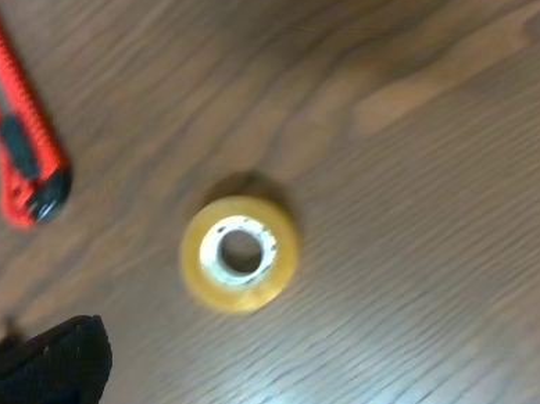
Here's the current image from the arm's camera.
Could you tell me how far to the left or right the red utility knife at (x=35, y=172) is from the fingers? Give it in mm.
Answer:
left 149 mm
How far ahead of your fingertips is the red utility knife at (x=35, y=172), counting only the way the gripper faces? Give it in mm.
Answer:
139 mm
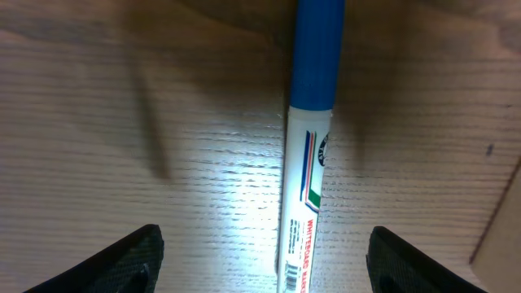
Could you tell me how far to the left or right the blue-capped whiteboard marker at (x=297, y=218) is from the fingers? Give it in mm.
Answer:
right 14 mm
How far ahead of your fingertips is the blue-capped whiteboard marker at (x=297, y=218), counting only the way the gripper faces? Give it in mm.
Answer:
6 mm
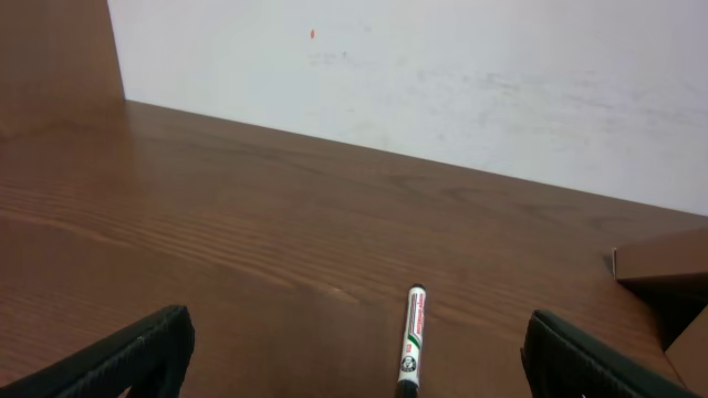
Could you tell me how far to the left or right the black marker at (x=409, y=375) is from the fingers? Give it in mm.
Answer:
right 38 mm
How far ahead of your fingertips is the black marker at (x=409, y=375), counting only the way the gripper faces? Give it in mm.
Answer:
102 mm
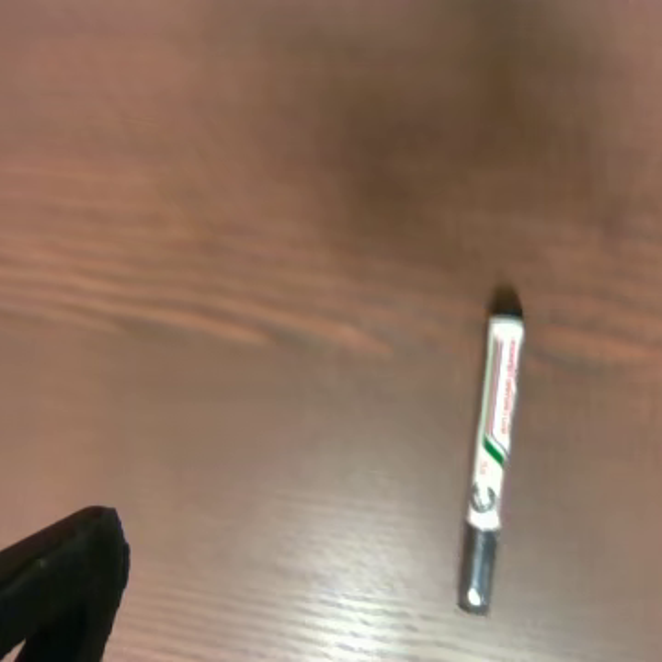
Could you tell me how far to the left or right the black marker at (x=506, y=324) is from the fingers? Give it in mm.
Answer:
right 49 mm
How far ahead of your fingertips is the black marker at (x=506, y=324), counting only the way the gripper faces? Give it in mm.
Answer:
174 mm
